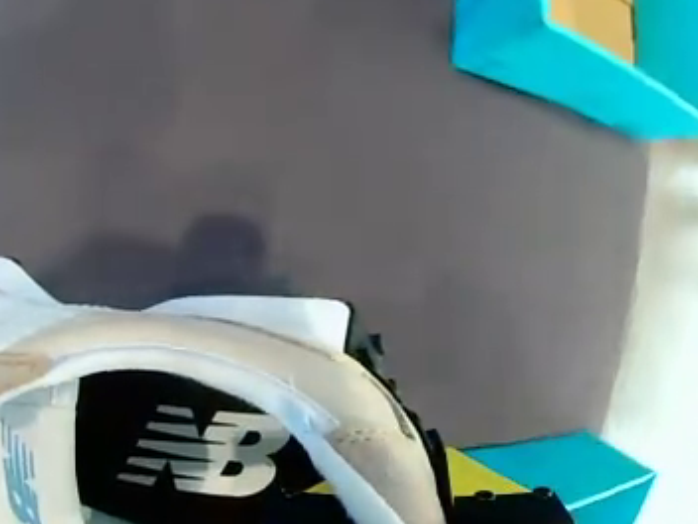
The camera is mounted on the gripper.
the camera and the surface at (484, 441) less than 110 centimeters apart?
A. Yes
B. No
A.
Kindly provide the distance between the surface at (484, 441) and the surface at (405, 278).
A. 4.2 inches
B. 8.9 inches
B.
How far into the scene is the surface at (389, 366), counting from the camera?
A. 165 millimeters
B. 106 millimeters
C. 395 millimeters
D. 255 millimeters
C.
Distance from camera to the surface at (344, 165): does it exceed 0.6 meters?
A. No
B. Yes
A.
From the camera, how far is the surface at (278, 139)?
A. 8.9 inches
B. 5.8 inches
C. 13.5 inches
C.
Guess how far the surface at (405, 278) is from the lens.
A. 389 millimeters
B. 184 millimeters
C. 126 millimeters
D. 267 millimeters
A.
